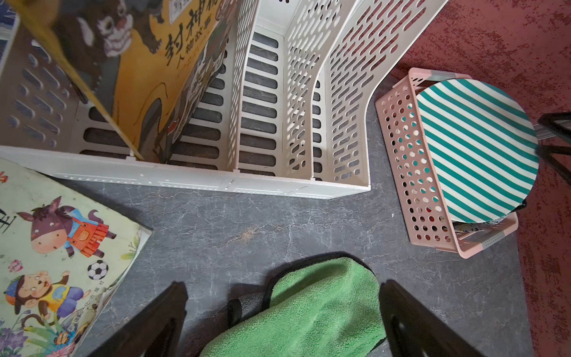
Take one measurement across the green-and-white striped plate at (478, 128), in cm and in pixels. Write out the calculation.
Physical span: about 24.7 cm
Edges: (463, 79), (504, 214)
Apparent span = sqrt((504 - 463)^2 + (214 - 79)^2) = 141 px
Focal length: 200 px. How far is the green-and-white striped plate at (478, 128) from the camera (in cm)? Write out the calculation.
Distance from the camera = focal length * physical span / apparent span = 200 * 24.7 / 141 = 35.0 cm
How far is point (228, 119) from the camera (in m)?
0.274
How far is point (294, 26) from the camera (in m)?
0.306
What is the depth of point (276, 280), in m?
0.256
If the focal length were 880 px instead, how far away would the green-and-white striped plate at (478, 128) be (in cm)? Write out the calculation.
Distance from the camera = focal length * physical span / apparent span = 880 * 24.7 / 141 = 154.2 cm
